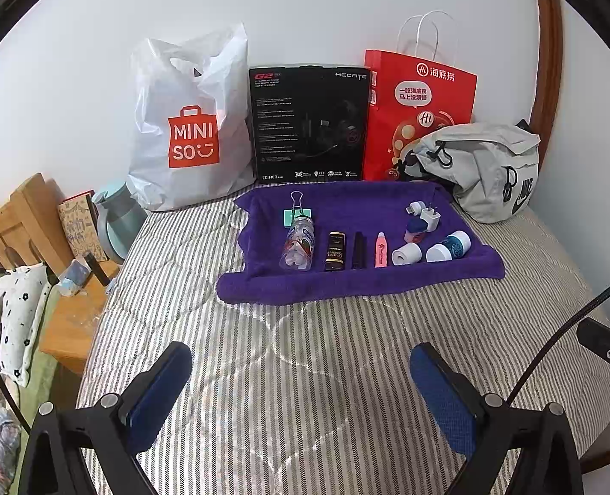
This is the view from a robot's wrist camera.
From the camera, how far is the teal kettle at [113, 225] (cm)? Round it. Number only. 44
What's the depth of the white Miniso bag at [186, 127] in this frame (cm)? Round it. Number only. 35
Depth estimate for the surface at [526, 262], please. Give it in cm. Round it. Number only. 35
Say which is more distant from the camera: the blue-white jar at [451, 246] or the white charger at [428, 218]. white charger
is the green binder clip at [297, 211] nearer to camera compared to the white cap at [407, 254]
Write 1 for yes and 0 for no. 0
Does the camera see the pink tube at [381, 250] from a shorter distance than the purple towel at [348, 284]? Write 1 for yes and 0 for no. 0
